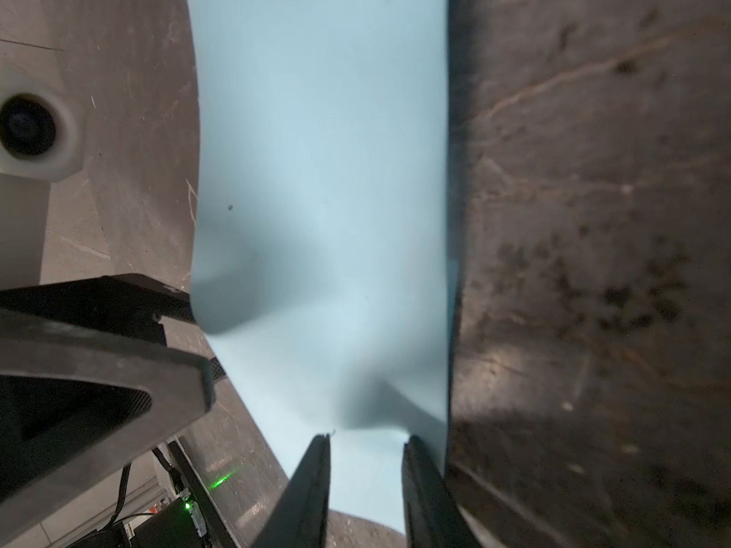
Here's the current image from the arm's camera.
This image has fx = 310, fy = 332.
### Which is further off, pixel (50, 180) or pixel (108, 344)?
Pixel (50, 180).

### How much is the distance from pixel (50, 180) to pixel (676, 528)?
Estimated: 20.7 centimeters.

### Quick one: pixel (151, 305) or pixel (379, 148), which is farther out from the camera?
pixel (151, 305)

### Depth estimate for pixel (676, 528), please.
The depth is 5.4 centimeters.

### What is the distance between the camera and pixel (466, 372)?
7.6 centimeters from the camera.

